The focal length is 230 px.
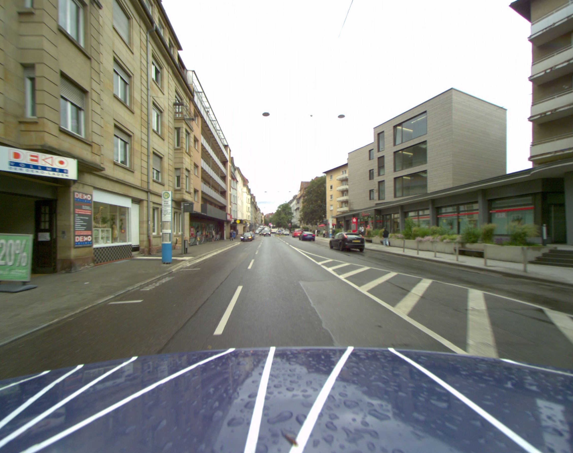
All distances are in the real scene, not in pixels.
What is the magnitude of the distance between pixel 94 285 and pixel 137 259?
590 cm

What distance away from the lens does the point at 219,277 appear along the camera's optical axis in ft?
27.1

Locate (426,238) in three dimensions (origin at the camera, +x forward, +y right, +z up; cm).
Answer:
(1808, 1049, -93)

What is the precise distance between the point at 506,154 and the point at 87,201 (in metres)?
42.8

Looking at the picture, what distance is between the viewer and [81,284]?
7.15 m

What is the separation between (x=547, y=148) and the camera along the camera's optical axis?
1613 cm

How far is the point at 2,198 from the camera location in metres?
6.41

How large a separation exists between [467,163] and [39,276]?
36.0 meters

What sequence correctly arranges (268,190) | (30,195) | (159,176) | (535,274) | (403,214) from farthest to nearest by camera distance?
(268,190)
(403,214)
(159,176)
(535,274)
(30,195)

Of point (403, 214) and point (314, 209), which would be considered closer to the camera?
point (403, 214)

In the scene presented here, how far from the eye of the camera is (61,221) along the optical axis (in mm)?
8067

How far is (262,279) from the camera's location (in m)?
7.67

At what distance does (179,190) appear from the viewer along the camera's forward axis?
58.2ft

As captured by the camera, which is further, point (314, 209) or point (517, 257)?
point (314, 209)

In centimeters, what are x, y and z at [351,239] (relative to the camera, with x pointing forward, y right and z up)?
(1667, 452, -94)

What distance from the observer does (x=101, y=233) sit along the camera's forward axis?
36.3ft

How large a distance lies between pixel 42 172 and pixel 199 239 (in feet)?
56.4

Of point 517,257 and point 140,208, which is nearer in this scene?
point 517,257

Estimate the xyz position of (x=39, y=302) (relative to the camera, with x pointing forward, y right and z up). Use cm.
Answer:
(530, -613, -188)

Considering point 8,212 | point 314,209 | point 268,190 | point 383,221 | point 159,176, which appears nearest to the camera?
point 8,212

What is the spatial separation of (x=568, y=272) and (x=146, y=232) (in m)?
19.8

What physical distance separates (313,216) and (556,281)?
6127 centimetres

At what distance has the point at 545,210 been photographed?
14539 mm
